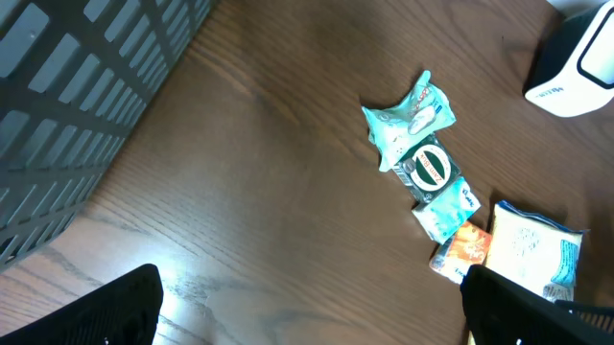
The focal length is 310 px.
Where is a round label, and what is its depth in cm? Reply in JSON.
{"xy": [434, 168], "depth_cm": 37.6}
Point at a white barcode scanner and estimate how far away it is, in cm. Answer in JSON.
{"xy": [570, 89], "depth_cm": 39.2}
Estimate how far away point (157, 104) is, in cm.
32.6
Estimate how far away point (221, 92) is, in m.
0.341
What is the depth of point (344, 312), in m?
0.376
